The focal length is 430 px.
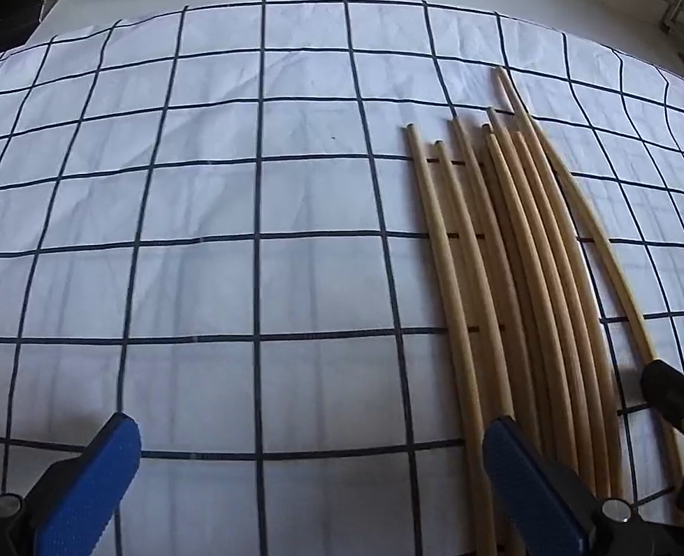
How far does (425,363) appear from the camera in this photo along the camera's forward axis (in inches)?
5.51

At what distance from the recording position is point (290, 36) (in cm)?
20.7

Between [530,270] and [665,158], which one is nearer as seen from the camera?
[530,270]

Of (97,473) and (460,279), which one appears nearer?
(97,473)

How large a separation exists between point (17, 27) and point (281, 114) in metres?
0.276

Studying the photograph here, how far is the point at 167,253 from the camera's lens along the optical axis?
0.150 m

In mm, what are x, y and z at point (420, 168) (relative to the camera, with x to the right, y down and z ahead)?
(33, -46, 176)

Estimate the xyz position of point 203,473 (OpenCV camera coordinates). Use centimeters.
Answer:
(-4.2, 6.0, 11.7)

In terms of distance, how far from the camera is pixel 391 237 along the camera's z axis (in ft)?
0.530

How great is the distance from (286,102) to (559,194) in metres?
0.134

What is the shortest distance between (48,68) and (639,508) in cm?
37.6

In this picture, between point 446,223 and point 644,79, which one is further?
point 644,79

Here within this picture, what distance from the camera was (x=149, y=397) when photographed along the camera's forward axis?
126 mm

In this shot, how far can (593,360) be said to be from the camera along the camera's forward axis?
0.141 meters

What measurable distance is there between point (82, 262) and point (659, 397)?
234 millimetres

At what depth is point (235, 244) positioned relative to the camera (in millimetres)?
154

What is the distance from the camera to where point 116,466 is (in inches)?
3.47
